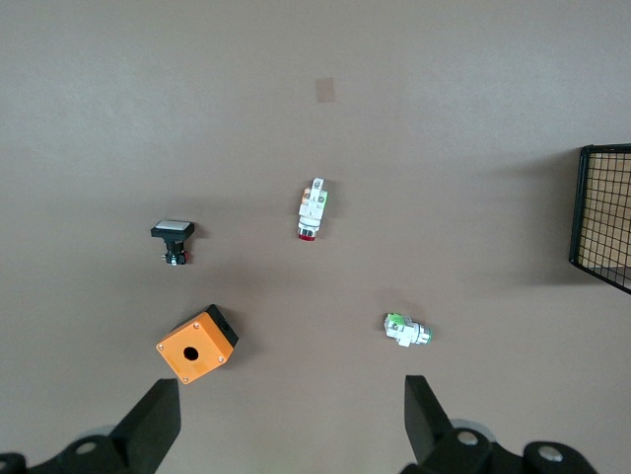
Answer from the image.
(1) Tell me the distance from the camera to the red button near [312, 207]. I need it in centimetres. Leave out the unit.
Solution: 49.5
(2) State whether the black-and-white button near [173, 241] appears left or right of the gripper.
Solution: left
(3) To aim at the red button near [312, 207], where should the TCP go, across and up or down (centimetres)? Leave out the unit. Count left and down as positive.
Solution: [-0.1, -7.6]
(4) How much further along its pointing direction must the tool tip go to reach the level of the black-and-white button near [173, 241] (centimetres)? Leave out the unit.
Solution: 36.8
